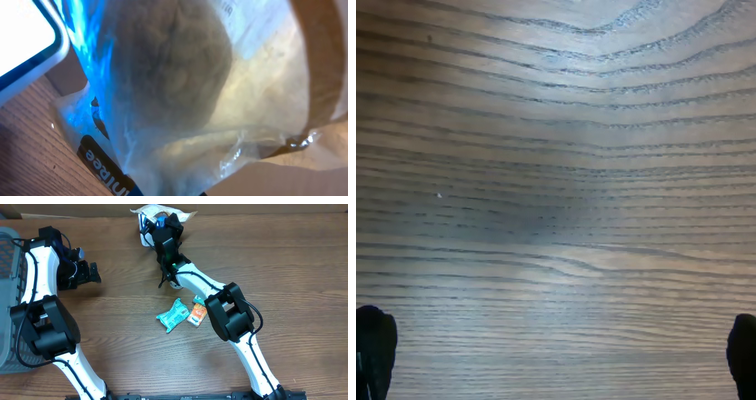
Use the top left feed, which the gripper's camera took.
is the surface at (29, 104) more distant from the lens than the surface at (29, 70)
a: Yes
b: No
a
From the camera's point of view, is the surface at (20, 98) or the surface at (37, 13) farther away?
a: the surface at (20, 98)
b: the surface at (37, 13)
a
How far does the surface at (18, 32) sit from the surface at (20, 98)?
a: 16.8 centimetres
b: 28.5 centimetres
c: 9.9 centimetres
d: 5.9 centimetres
c
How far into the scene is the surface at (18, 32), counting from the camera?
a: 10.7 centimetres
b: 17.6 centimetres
a
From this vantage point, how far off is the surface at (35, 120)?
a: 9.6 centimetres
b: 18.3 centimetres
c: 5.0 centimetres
b
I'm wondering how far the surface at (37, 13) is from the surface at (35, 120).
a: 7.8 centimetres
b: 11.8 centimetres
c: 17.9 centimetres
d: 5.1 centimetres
b
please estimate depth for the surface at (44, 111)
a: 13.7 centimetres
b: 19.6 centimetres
b
